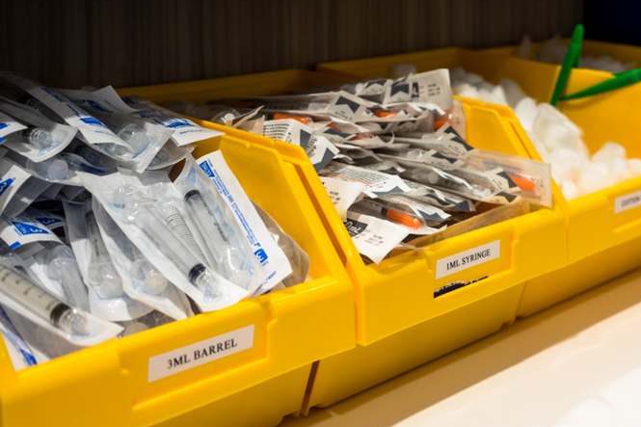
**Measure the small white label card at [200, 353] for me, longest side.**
It's about 6.9 centimetres long.

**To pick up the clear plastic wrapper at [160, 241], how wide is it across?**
Maybe 4.1 centimetres.

